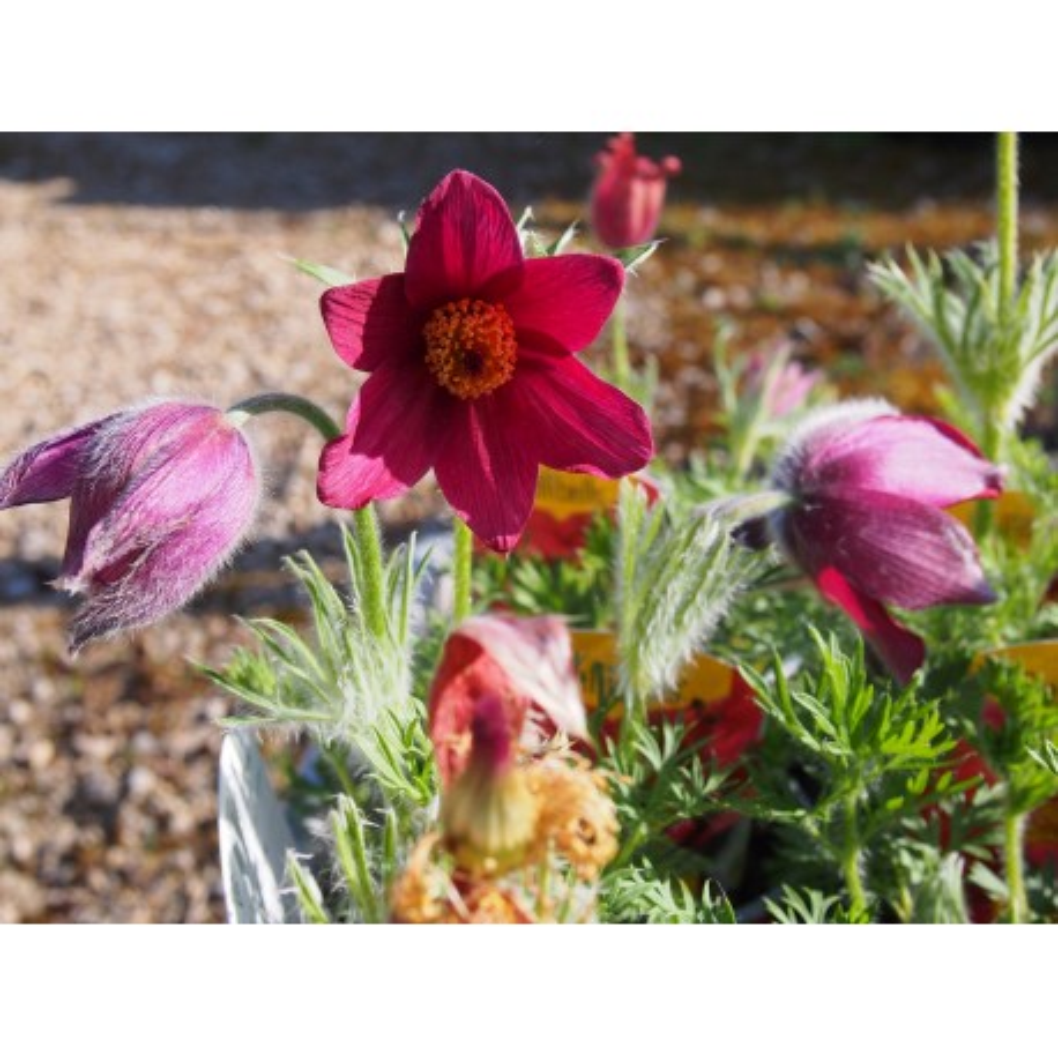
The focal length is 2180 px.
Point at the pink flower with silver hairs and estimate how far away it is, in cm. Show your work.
Pixel: (883, 518)
Edge pixels: (846, 405), (920, 664)
Apparent span = √((920 − 846)² + (664 − 405)²) = 269 px
True span ≈ 5.0 cm
Distance from the camera = focal length × true span / apparent span = 2180 × 5.0 / 269 = 40.5 cm
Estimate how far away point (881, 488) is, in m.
0.403
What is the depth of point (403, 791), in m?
0.376
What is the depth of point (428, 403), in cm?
37.3
